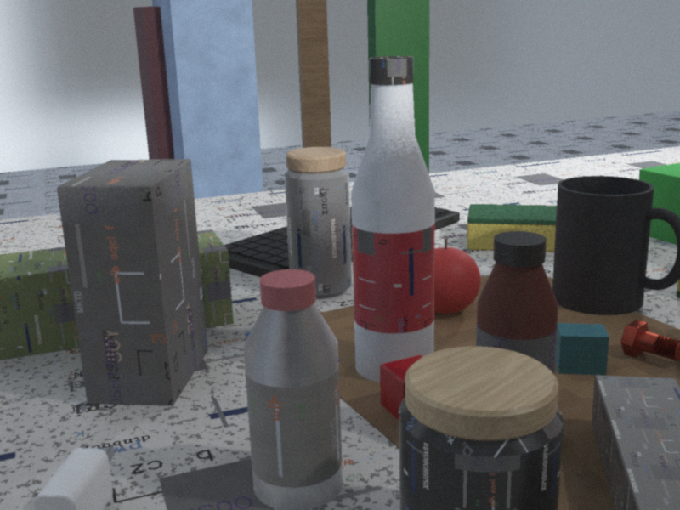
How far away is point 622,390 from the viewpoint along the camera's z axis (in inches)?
19.23

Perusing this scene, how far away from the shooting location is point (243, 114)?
7.135 ft

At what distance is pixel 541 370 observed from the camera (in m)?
0.385

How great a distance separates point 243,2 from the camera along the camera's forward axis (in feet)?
6.868

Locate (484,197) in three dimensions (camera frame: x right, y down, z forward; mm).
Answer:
(205, -81, 1124)

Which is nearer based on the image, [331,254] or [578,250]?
[578,250]

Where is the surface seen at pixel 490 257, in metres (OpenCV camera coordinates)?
(0.163, 0.003, 0.864)

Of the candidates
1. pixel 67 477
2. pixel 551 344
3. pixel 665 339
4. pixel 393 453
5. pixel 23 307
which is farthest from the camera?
pixel 23 307

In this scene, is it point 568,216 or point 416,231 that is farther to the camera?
point 568,216

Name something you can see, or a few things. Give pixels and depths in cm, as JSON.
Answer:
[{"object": "bolt", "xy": [648, 342], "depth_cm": 60.2}, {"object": "bottle", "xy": [293, 396], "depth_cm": 42.2}, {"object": "block", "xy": [581, 348], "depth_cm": 58.3}]

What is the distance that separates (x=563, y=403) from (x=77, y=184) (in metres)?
0.361

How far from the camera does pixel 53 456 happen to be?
505 millimetres

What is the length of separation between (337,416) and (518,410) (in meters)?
0.125

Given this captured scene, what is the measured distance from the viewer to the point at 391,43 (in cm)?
196.5

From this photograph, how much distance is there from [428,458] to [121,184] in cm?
27.9

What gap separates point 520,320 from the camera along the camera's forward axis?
1.491ft

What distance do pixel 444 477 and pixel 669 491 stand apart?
0.387 feet

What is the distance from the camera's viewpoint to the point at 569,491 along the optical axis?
1.479 ft
